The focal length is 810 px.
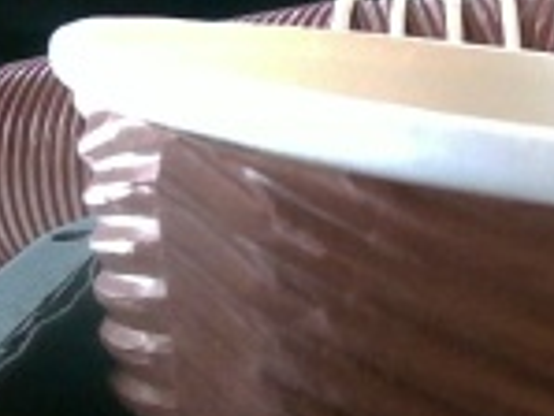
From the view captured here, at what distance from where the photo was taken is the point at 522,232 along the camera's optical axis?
49 millimetres

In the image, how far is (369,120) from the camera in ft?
0.17

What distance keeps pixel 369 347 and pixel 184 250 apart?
0.02m

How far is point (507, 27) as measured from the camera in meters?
0.18

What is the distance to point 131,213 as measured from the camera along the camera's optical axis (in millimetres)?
67

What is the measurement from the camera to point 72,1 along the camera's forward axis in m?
1.47

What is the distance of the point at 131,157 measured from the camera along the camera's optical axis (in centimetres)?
6.6

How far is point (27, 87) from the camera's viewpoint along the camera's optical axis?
0.751ft

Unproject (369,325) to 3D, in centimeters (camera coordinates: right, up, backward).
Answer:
(0.6, -0.8, -5.5)

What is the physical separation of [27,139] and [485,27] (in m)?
0.12

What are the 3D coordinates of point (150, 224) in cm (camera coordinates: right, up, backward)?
(-0.9, -0.1, -6.6)

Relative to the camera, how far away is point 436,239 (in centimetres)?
5.1

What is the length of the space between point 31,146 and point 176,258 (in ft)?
0.55

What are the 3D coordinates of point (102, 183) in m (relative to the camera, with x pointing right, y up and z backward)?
(-0.014, 0.002, -0.071)

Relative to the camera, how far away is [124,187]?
68 mm
